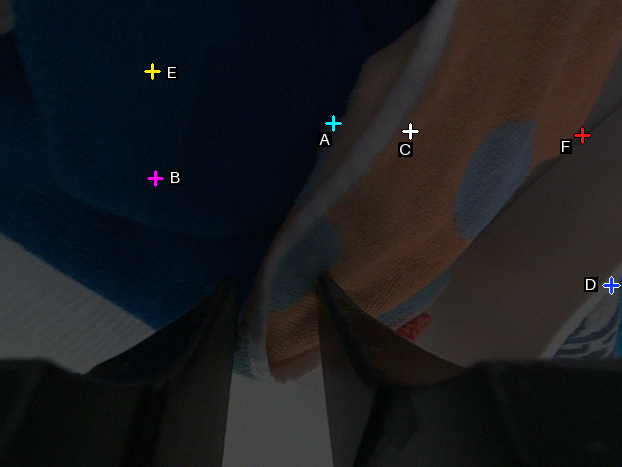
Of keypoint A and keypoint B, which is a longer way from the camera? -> keypoint A
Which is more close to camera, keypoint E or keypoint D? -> keypoint E
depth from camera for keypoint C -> approximately 12.5 centimeters
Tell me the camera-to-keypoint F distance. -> approximately 27.8 centimeters
